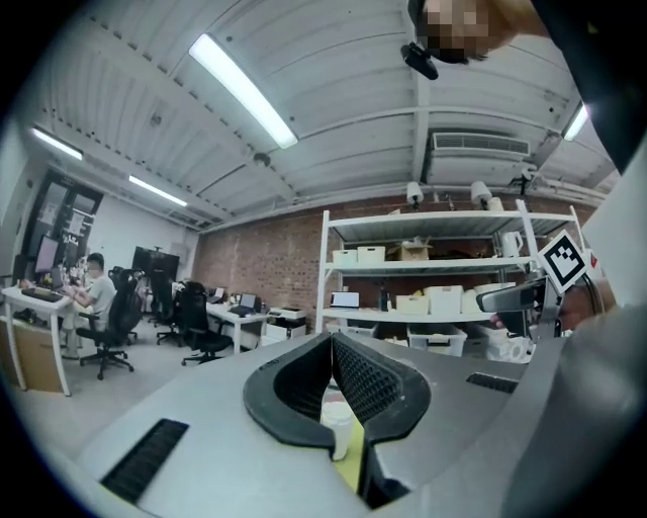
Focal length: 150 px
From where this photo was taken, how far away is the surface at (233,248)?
10.1 feet.
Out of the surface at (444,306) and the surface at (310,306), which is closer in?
The surface at (444,306).
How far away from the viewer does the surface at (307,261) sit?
7.6 feet.
